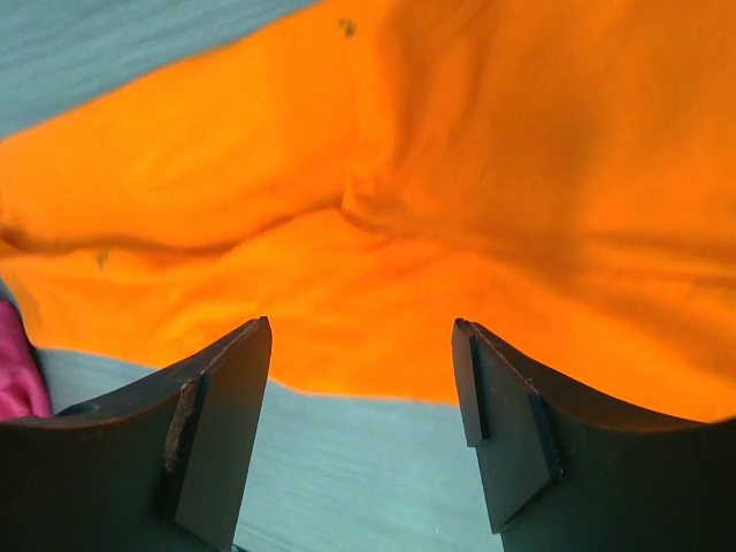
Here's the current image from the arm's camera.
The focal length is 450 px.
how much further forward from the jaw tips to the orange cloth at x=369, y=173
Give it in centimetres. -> 7.9
